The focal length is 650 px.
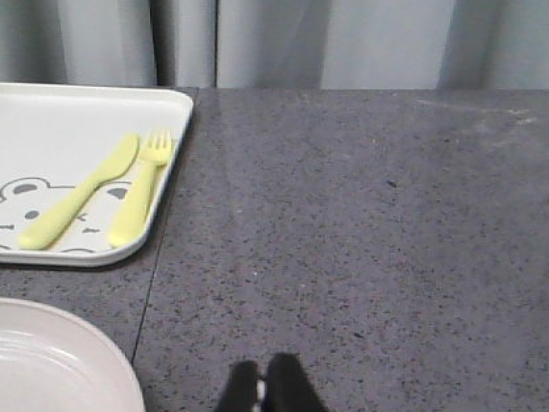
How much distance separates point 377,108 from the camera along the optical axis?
2.072ft

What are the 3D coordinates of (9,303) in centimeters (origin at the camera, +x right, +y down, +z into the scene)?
(-14.1, 5.2, 34.1)

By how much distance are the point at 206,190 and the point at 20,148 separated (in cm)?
16.6

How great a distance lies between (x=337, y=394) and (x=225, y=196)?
201 mm

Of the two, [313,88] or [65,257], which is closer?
[65,257]

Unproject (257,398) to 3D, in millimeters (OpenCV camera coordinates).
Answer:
(-3, 28, 95)

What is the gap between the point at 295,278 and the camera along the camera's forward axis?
1.333 ft

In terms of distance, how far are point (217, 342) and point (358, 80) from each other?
411mm

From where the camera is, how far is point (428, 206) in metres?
0.483

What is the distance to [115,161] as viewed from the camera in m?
0.514

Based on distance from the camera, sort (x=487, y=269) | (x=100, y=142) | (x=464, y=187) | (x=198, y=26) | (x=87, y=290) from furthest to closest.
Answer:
1. (x=198, y=26)
2. (x=100, y=142)
3. (x=464, y=187)
4. (x=487, y=269)
5. (x=87, y=290)

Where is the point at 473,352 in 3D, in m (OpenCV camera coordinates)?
(0.108, 0.080, 0.355)

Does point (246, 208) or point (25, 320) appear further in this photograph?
point (246, 208)

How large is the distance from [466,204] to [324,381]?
21.1cm

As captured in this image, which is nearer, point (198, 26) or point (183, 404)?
point (183, 404)

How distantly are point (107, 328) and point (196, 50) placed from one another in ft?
1.198

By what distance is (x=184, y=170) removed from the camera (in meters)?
0.519

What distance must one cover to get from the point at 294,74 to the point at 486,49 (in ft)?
0.658

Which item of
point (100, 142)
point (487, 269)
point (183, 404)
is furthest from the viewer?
point (100, 142)

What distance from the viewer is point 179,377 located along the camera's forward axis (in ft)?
1.102

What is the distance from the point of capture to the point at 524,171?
1.740 ft

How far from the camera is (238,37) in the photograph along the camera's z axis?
0.645m

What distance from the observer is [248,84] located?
0.675 m
